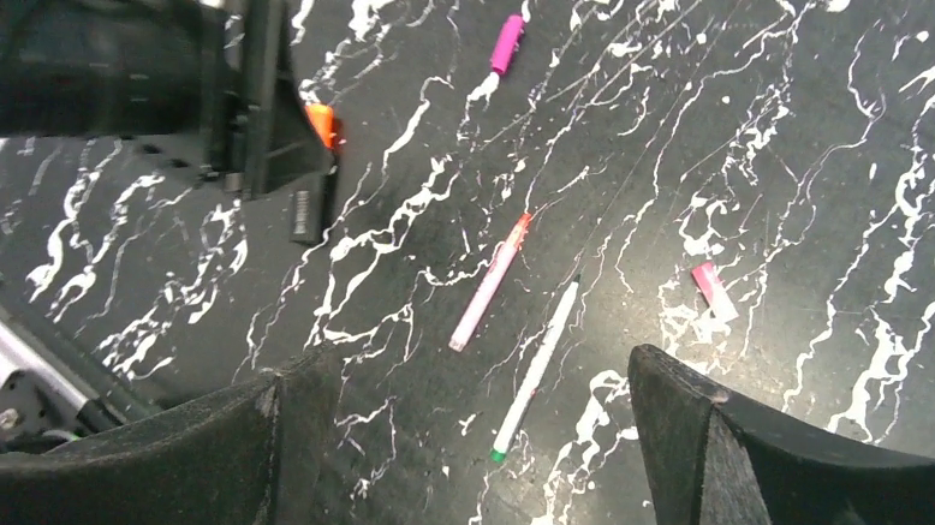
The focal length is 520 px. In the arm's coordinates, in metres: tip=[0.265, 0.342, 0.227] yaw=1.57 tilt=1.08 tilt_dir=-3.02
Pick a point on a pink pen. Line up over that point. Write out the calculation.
Pink pen: at (507, 251)
Going straight down, the gripper lands at: (564, 377)
Gap right in the image ≈ -0.035 m
Gap up in the image ≈ 0.086 m
Image right, in the arm's axes = (cos(yaw), sin(yaw)) = (cos(1.57), sin(1.57)) = (0.001, 1.000)
Image up, in the arm's axes = (-sin(yaw), cos(yaw)) = (-1.000, 0.001)
Move = gap right · image right + gap up · image up = -0.035 · (0.001, 1.000) + 0.086 · (-1.000, 0.001) = (-0.086, -0.035) m
New position = tip + move = (0.265, 0.342) + (-0.086, -0.035) = (0.179, 0.307) m
Distance to move = √((-0.086)² + (-0.035)²) = 0.093 m
Lined up to begin with (within 0.02 m)? 0.093 ≥ 0.02, so no
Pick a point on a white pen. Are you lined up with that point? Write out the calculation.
White pen: at (540, 363)
Going straight down, the gripper lands at: (564, 377)
Gap right in the image ≈ -0.015 m
Gap up in the image ≈ 0.009 m
Image right, in the arm's axes = (cos(yaw), sin(yaw)) = (cos(1.57), sin(1.57)) = (0.001, 1.000)
Image up, in the arm's axes = (-sin(yaw), cos(yaw)) = (-1.000, 0.001)
Move = gap right · image right + gap up · image up = -0.015 · (0.001, 1.000) + 0.009 · (-1.000, 0.001) = (-0.009, -0.015) m
New position = tip + move = (0.265, 0.342) + (-0.009, -0.015) = (0.256, 0.327) m
Distance to move = √((-0.009)² + (-0.015)²) = 0.017 m
Lined up (within 0.02 m)? 0.017 < 0.02, so yes
